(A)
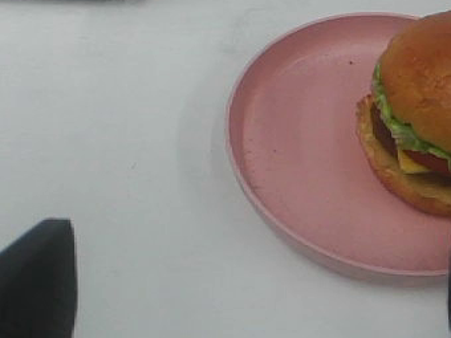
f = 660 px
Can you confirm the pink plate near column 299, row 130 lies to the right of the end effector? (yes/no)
yes
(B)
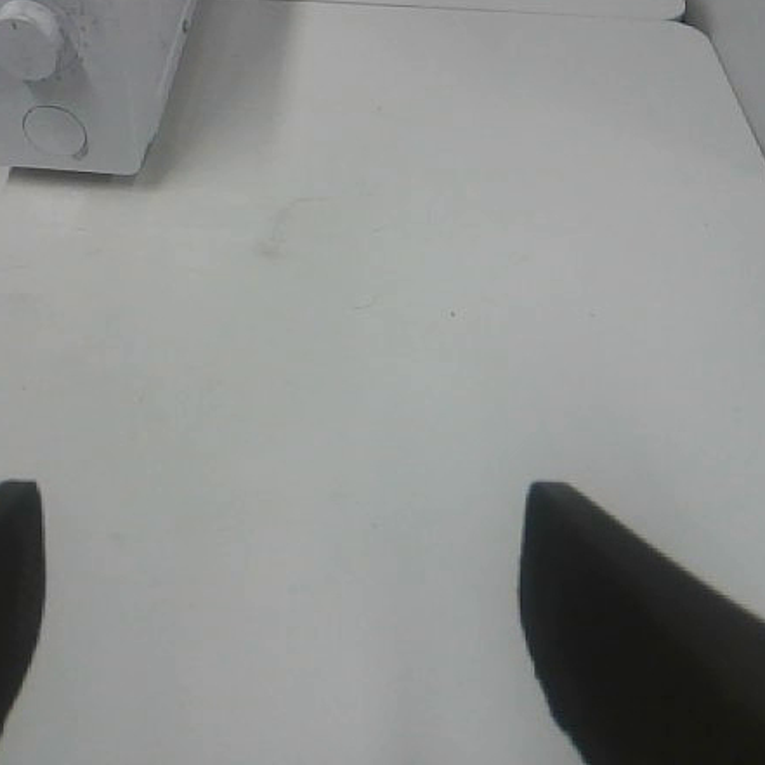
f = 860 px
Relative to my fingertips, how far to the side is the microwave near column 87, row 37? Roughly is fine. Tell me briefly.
It's 10 centimeters left.
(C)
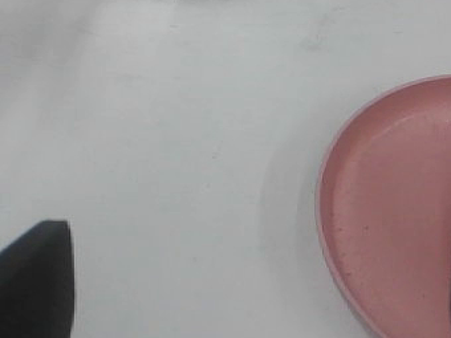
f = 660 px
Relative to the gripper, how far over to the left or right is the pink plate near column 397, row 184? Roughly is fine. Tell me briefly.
Something like 9 centimeters right.
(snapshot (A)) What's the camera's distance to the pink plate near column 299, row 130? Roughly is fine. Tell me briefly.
Depth: 45 centimeters.
